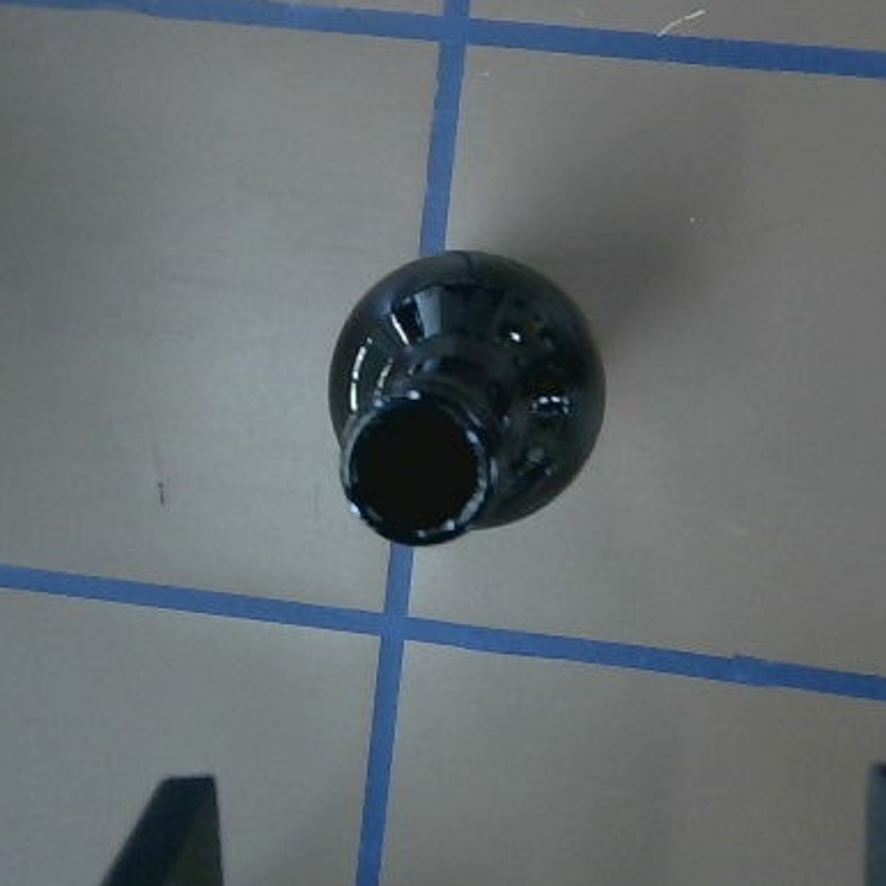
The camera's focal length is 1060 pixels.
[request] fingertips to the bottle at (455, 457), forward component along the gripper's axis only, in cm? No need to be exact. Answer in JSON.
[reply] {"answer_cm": 2}
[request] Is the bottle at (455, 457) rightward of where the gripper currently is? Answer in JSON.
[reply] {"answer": false}
